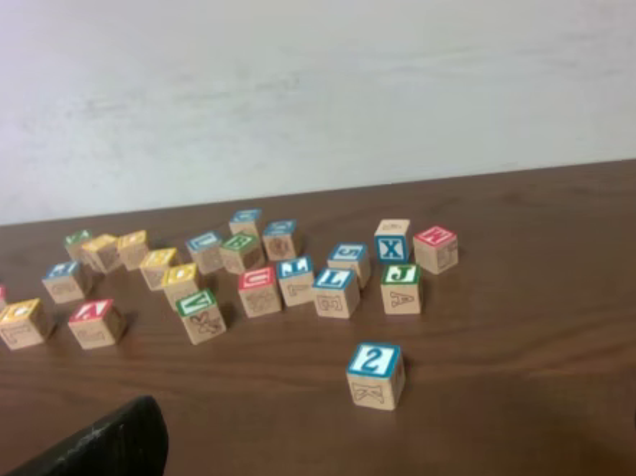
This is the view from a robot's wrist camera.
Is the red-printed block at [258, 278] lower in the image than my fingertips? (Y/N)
N.
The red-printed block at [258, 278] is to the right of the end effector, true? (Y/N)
N
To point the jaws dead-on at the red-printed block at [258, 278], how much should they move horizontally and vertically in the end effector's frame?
You'd move 11.3 cm to the left and 11.4 cm down.
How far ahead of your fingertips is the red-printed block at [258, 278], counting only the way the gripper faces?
28.8 cm from the fingertips.
